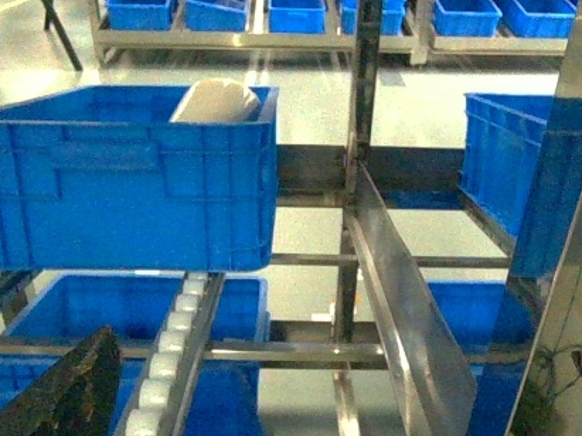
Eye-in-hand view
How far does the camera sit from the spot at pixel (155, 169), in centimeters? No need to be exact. 57cm
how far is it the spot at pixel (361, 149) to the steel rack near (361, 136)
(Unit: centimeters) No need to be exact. 2cm
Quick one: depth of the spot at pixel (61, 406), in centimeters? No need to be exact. 8cm
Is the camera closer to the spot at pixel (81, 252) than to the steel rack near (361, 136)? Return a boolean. true
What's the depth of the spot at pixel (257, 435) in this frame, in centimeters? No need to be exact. 75cm
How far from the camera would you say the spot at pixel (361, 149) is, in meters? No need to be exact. 0.97m
